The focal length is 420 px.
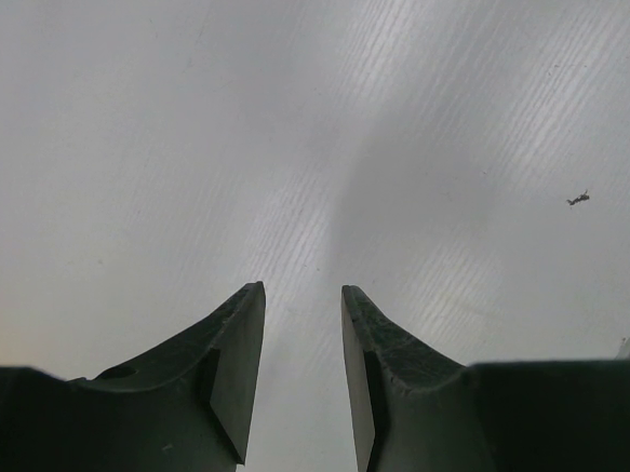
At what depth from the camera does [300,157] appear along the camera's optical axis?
0.252 meters

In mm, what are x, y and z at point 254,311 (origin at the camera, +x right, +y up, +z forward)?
(-20, -25, 139)

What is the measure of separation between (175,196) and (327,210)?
0.096 meters

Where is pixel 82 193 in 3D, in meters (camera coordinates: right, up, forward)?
(-0.149, 0.027, 0.271)

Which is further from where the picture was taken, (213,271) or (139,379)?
(213,271)

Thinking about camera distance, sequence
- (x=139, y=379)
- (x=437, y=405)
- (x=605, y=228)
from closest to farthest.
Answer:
(x=437, y=405) → (x=139, y=379) → (x=605, y=228)

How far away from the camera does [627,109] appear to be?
23.0cm

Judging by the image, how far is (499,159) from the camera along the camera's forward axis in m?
0.241

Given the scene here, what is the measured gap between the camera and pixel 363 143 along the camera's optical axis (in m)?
0.247

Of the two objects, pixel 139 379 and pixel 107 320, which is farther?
pixel 107 320

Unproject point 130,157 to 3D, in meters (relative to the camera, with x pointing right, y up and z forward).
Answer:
(-0.115, 0.049, 0.264)

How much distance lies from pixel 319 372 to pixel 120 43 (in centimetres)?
23.6

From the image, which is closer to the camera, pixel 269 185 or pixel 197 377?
pixel 197 377

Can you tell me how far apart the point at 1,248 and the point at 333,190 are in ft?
0.748

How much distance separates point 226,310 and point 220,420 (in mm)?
32

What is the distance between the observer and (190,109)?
256 mm

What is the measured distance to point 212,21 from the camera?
0.247 m

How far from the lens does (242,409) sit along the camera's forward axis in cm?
11.8

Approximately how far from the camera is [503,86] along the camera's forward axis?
9.26 inches

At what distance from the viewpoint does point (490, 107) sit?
0.237 meters

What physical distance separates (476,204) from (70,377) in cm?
29.2

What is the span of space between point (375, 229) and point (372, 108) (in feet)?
0.230

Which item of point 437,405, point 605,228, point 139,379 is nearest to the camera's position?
point 437,405
